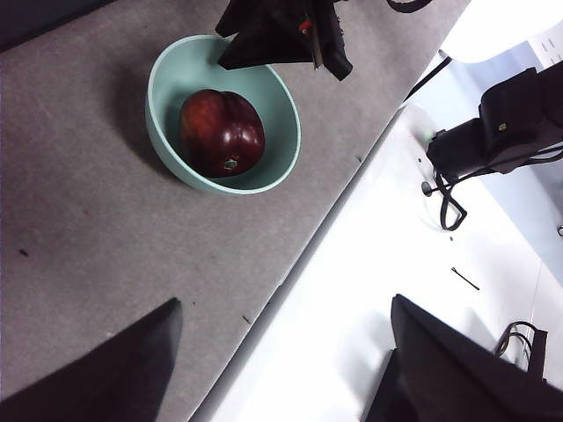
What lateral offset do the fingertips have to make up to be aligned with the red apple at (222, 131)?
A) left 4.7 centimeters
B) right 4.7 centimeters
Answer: A) left 4.7 centimeters
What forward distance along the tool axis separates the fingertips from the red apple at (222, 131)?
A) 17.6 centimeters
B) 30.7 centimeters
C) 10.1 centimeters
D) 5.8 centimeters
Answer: A) 17.6 centimeters
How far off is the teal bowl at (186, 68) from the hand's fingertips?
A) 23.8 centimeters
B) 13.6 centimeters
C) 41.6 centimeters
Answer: A) 23.8 centimeters
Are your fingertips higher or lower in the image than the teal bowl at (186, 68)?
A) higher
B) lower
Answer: B) lower
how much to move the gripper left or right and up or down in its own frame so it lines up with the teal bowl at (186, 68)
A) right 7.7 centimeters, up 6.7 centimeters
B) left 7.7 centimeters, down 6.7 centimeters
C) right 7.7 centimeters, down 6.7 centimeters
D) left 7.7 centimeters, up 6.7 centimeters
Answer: D) left 7.7 centimeters, up 6.7 centimeters
